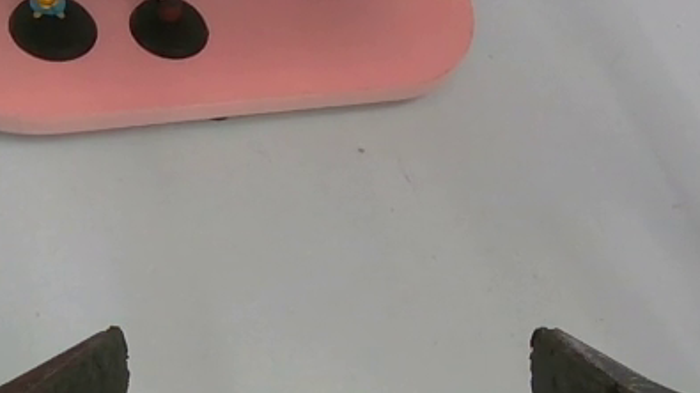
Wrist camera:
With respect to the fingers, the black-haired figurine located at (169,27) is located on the left.
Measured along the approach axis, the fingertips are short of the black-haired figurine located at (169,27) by 29 cm.
